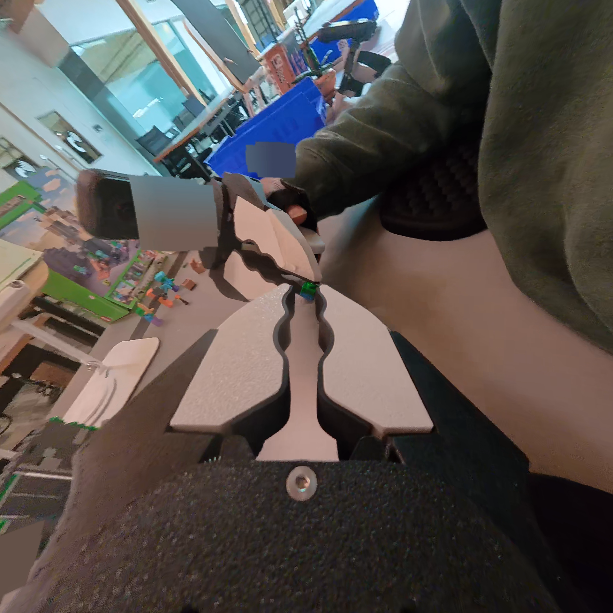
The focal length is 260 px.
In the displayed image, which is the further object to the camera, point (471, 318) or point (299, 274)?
point (471, 318)

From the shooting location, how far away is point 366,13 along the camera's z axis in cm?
113.7

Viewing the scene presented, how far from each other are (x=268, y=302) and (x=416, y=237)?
21.2cm

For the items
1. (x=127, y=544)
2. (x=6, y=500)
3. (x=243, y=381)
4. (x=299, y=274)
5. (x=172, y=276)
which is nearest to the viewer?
(x=127, y=544)

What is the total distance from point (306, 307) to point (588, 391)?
0.711 feet

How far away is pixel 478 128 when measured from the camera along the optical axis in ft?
0.933

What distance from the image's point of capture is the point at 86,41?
4.312 meters

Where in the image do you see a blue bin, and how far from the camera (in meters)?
(275, 132), 0.577 meters

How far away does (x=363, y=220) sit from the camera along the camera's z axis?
0.329 meters

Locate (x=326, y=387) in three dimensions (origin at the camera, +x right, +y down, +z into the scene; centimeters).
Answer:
(0.6, 2.3, 7.3)

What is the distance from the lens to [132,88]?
16.028 ft

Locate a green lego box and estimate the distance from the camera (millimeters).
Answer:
(83, 291), 500 millimeters

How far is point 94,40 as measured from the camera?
14.576 ft

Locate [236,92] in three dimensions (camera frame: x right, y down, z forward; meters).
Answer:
(-0.991, -3.027, 3.637)

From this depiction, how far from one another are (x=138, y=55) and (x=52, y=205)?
683.7 centimetres

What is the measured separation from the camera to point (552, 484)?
0.116m

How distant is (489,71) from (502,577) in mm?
338

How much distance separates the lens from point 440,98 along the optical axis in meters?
0.252

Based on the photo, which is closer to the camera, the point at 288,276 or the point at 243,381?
the point at 243,381
